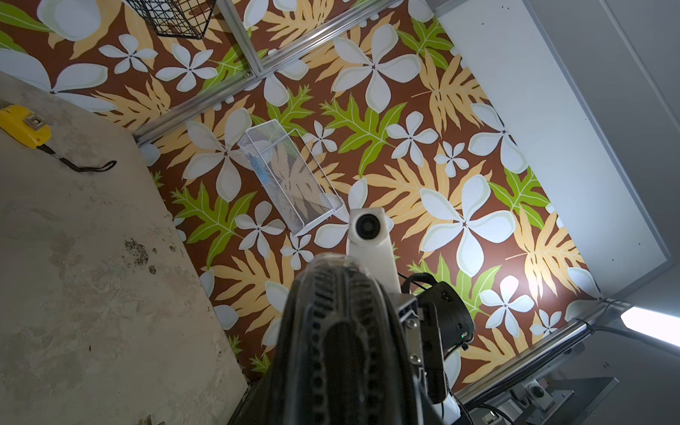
the surface at (411, 16) camera range	774 mm
farthest of the surface at (202, 319) and the surface at (447, 42)	The surface at (447, 42)
distance camera to the surface at (102, 388)	341 mm
measured distance the surface at (202, 319) to the surface at (411, 16)	981 mm
the surface at (176, 389) camera distance	448 mm
measured depth of the surface at (219, 212)	739 mm
viewer distance to the surface at (456, 259)	714 mm
